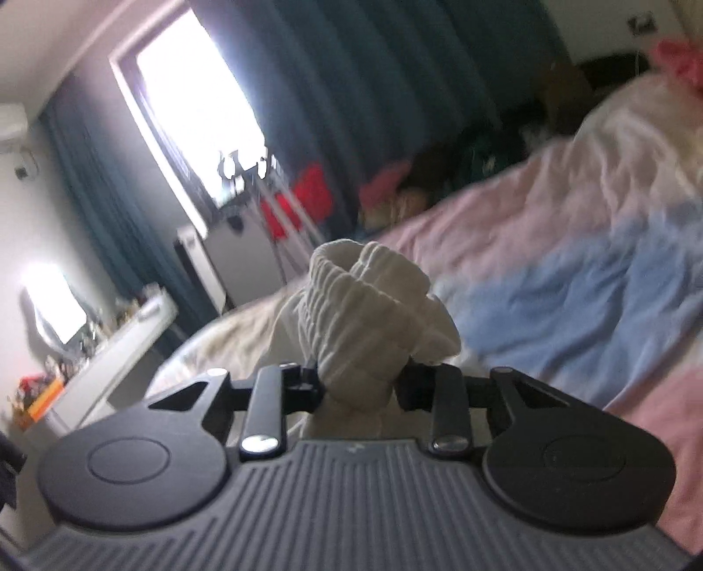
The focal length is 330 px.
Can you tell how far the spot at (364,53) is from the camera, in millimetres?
Approximately 1355 mm.
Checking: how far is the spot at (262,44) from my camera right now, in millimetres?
Approximately 1316 mm.
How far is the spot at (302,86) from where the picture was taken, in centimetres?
The depth is 141.1 cm.
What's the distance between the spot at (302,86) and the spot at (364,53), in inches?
roughly 14.3 in
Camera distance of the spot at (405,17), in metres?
About 1.272 m from the camera.
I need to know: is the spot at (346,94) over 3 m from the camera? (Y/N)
N
